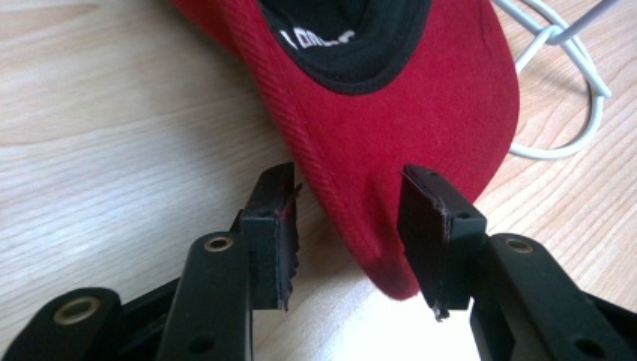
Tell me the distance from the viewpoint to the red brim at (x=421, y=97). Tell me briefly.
17.2cm.
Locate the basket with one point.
I'd need a view that shows the basket, and this one doesn't.
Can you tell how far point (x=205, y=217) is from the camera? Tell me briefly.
It's 13.1cm away.
